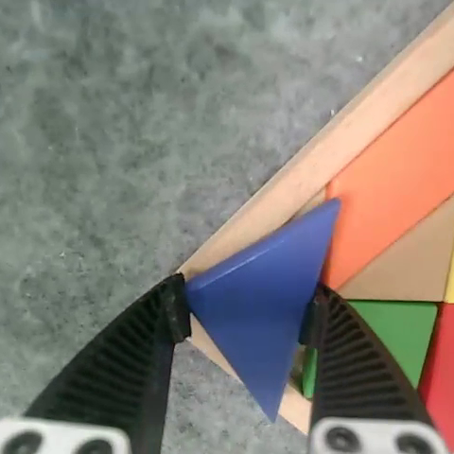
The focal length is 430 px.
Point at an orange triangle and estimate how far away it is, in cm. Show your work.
Pixel: (407, 161)
Endpoints: (379, 137), (439, 203)
Apparent size = sqrt((439 - 379)^2 + (203 - 137)^2) = 89 px
Real size: about 2.5 cm
Distance from the camera = focal length * real size / apparent size = 430 * 2.5 / 89 = 12.1 cm
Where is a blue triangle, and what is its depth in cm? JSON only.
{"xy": [260, 284], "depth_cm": 11.4}
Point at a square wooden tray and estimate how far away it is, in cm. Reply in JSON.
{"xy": [388, 106], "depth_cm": 10.8}
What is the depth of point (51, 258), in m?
0.129
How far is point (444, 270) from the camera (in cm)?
12.1
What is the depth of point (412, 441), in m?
0.074
